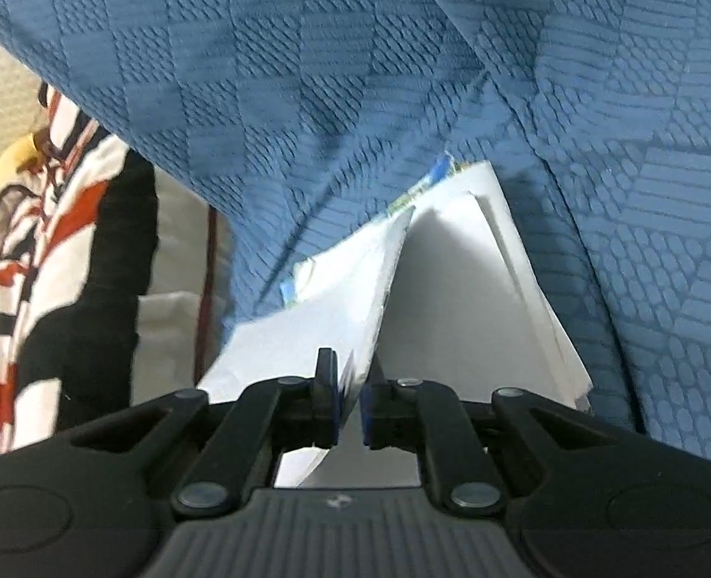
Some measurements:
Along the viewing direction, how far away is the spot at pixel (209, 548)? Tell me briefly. About 4.7 cm.
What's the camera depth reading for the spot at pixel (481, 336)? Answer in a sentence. It's 23.7 cm away.
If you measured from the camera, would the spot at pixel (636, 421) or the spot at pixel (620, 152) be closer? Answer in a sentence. The spot at pixel (636, 421) is nearer the lens.
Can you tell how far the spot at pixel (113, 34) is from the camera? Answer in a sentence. That's 32.9 cm.
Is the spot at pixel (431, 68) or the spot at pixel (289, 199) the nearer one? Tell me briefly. The spot at pixel (431, 68), I think.
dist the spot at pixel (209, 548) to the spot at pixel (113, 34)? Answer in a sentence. I get 43.1 cm.
